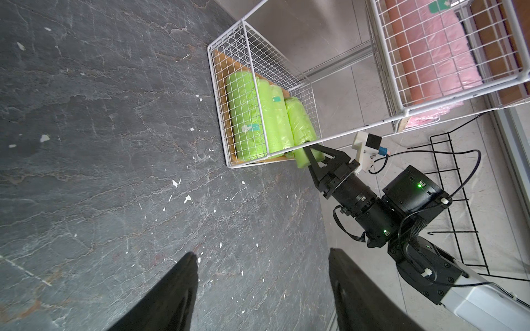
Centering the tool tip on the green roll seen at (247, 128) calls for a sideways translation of 1 inch to the left.
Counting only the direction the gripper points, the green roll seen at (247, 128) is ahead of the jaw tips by 8 inches.
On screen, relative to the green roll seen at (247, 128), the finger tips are lower.
